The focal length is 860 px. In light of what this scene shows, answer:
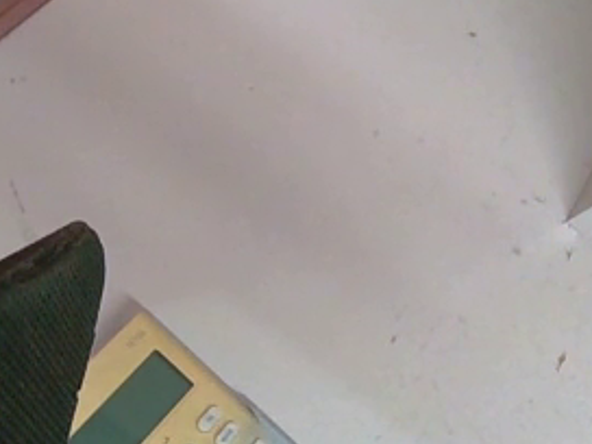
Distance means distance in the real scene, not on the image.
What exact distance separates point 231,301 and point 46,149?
0.113 m

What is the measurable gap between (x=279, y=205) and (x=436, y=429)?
13.4 cm

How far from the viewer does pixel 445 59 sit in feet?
1.649

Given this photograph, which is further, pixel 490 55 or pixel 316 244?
pixel 490 55

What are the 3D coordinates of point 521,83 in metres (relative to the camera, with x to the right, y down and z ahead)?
(0.139, -0.085, 0.515)

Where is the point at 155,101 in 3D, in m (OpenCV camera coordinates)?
(-0.070, -0.062, 0.437)

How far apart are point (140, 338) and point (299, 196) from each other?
0.364ft

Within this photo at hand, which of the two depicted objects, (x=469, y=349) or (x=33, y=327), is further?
(x=469, y=349)

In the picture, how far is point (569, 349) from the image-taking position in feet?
1.511

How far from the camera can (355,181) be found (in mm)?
456

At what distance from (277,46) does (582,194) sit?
198 mm

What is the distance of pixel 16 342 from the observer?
0.119 meters

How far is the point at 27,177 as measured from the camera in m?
0.406

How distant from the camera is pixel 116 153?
423 mm

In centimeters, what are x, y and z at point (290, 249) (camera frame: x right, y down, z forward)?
(-0.2, 1.3, 43.2)

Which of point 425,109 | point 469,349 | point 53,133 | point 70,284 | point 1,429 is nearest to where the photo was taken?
point 1,429

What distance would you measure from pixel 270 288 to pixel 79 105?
0.424ft

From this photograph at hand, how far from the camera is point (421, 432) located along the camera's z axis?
42.0 cm

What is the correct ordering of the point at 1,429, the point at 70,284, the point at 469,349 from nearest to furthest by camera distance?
the point at 1,429 < the point at 70,284 < the point at 469,349

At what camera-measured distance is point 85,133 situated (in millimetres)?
421

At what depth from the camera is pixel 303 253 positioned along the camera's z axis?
1.422ft

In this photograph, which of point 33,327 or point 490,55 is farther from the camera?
point 490,55

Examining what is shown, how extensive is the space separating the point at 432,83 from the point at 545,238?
0.363 ft
